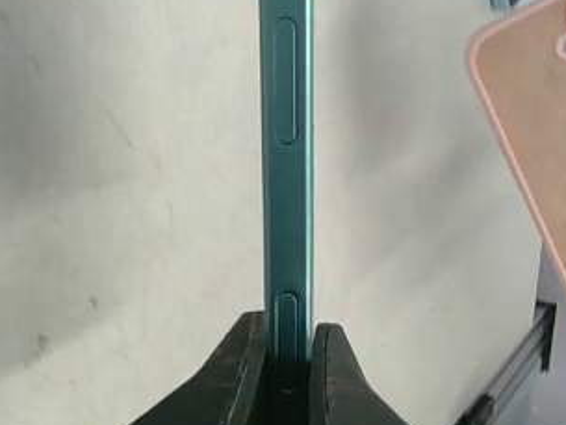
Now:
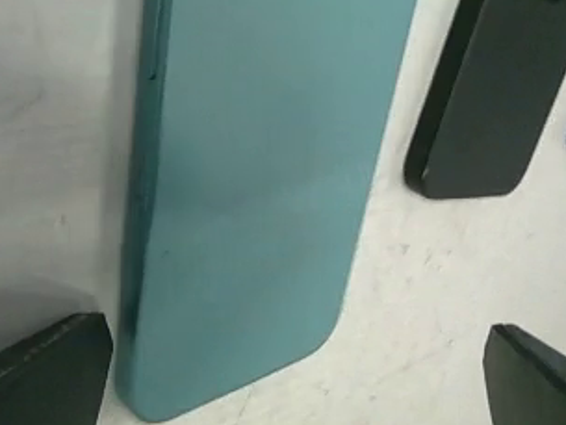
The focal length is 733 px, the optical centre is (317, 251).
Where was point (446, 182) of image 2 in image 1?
out of view
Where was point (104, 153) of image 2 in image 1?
out of view
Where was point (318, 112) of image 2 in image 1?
out of view
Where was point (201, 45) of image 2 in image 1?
out of view
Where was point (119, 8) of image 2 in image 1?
out of view
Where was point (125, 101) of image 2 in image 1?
out of view
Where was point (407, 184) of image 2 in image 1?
out of view
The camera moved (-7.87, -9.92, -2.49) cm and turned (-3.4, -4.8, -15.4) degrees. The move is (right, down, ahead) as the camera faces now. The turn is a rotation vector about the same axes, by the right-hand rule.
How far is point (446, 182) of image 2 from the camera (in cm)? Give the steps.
Same point in image 1: out of view, so can't triangulate
Depth by eye ≈ 22.4 cm
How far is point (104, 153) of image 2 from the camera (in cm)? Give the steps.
Same point in image 1: out of view, so can't triangulate
Depth by eye ≈ 13.5 cm
